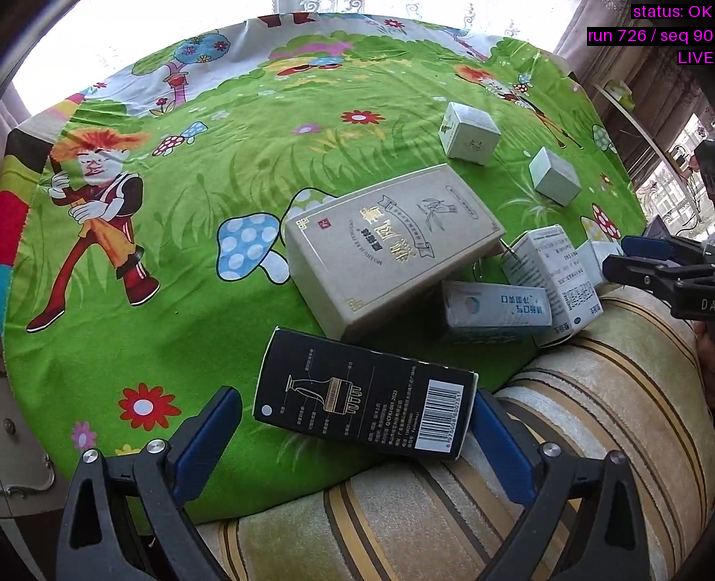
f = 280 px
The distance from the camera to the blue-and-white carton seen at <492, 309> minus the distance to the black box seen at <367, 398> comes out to 0.026 metres.
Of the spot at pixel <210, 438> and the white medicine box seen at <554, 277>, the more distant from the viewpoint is the white medicine box seen at <554, 277>.
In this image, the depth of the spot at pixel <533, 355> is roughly 0.153 metres.
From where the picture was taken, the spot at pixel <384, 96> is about 0.244 metres away.
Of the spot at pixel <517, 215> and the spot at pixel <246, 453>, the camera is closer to the spot at pixel <246, 453>.
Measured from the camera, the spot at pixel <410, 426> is 0.096 metres away.
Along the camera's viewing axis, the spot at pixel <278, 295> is 0.149 metres out.
